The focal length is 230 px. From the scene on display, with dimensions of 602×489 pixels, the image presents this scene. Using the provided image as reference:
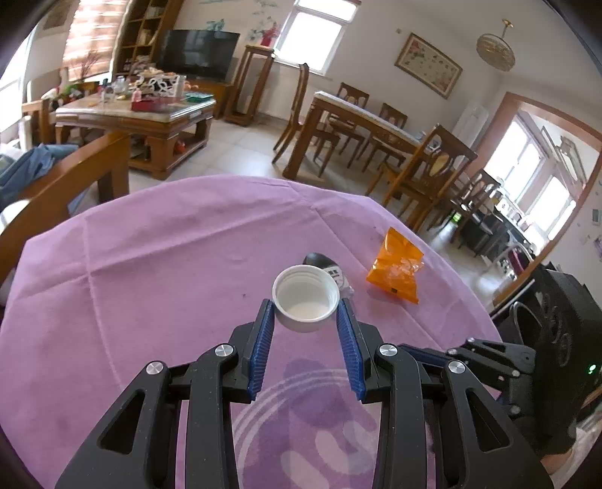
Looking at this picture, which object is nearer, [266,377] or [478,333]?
[266,377]

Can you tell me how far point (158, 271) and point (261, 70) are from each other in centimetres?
308.3

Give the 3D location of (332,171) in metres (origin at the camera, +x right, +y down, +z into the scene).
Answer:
(0.325, -0.846, 2.326)

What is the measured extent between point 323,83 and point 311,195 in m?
3.025

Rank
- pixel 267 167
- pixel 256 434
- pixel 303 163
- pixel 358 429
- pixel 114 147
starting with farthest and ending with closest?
pixel 303 163
pixel 267 167
pixel 114 147
pixel 358 429
pixel 256 434

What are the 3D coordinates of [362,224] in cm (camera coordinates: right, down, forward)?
(8.2, -3.8, 30.4)

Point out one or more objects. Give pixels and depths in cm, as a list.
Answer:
- white cap (306, 296): 12.6 cm

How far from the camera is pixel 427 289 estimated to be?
264 millimetres

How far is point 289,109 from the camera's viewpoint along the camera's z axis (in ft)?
8.890

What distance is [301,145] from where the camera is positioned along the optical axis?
1719mm

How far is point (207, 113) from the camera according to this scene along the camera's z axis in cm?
153.8

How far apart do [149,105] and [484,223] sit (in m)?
3.386

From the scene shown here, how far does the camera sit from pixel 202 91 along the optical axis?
7.152 ft

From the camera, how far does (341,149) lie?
9.374ft

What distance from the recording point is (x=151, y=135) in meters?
1.091

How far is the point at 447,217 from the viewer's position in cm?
263.7

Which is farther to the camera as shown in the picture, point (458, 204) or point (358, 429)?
point (458, 204)

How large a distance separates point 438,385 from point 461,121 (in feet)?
11.637
